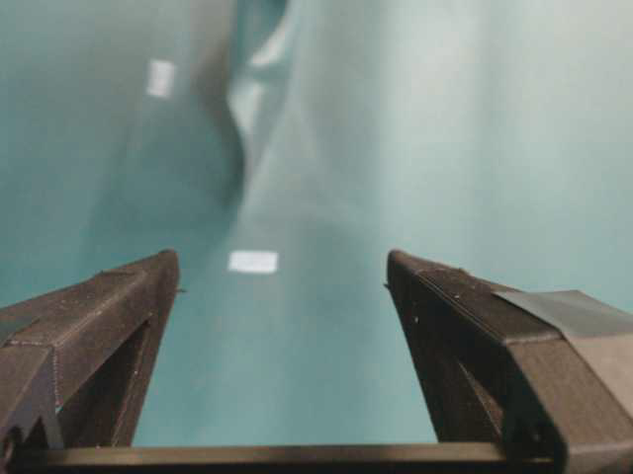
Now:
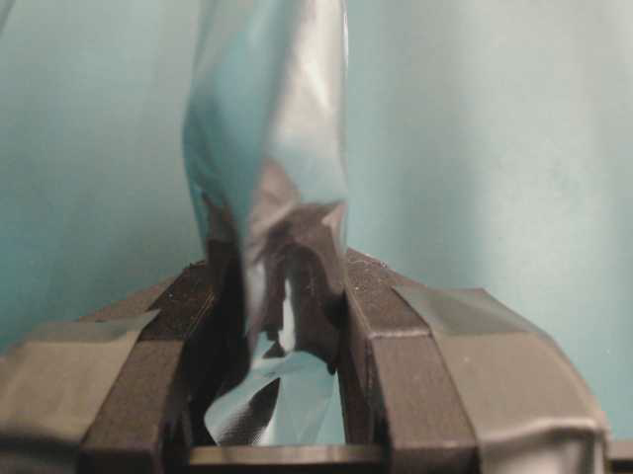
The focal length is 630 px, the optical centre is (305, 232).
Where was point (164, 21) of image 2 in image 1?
out of view
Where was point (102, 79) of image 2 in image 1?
out of view
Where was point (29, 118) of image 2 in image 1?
out of view
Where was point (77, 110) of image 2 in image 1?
out of view
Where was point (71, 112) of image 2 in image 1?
out of view
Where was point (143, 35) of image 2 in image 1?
out of view
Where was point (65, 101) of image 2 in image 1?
out of view
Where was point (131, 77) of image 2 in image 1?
out of view
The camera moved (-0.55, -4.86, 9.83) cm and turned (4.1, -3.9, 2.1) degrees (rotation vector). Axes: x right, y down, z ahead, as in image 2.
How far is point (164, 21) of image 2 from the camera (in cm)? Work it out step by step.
In image 1: out of view, so can't triangulate
Estimated depth ≈ 19.3 cm
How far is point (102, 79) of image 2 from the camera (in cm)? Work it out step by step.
In image 1: out of view, so can't triangulate
Estimated depth ≈ 18.4 cm
